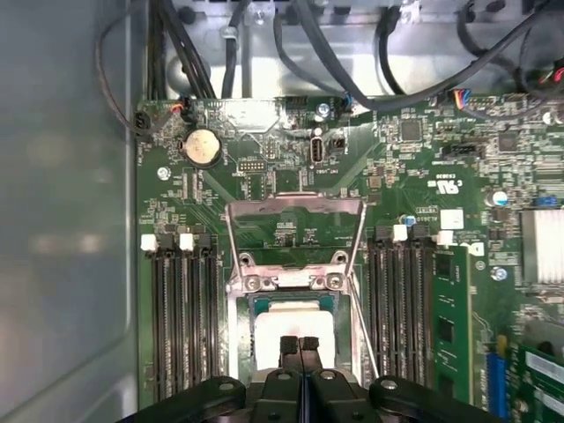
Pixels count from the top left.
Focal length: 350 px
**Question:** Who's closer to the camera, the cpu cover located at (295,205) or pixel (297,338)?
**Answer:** Pixel (297,338) is the nearer one.

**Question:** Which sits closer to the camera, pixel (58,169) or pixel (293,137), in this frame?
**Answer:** Pixel (58,169) is in front.

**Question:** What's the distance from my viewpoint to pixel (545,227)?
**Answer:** Looks like 19.6 cm.

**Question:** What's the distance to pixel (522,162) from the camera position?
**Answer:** Its depth is about 20.6 cm.

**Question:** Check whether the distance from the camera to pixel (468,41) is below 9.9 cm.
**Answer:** No

